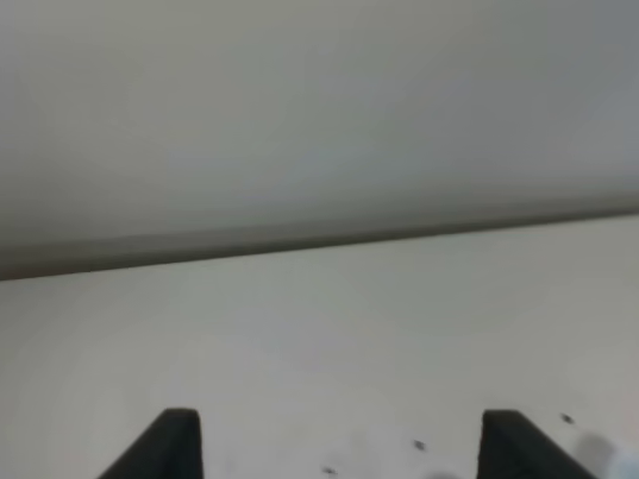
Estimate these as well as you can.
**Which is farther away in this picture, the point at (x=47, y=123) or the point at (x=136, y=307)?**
the point at (x=136, y=307)

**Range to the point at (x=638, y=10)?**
I'd estimate 55.5 cm.

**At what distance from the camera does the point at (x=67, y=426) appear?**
Around 50.9 cm.

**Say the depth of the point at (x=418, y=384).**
Depth: 62.6 cm.

